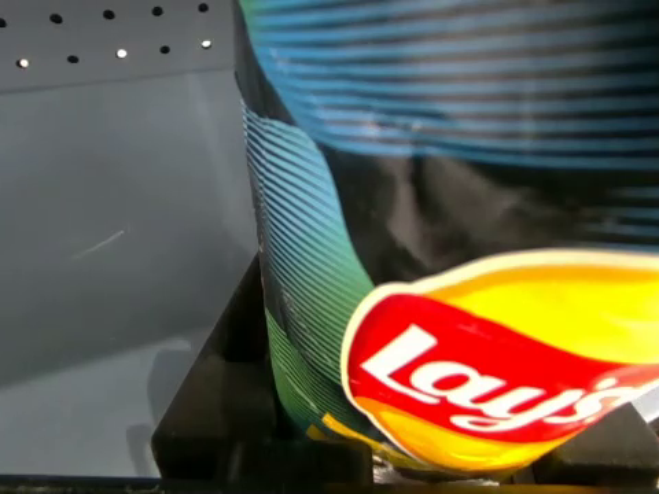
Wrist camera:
Q1. Please tell me the depth of pixel (183,183) as seen from the camera.
A1. about 0.231 meters

Q2. Estimate how far pixel (133,104) lies from pixel (183,183) in the physical scene.
A2. about 0.057 meters

Q3. Where along the depth axis is pixel (117,213), counting from the camera?
A3. about 0.217 meters

Q4. Find how much deeper pixel (133,104) is than pixel (155,346) in this image.
A4. about 0.055 meters

Q5. For the log: distance between pixel (114,336) and pixel (239,265)?
A5. about 0.061 meters

Q6. Order pixel (114,336) and pixel (65,118) by distance to the camera: which is closest?
A6. pixel (114,336)

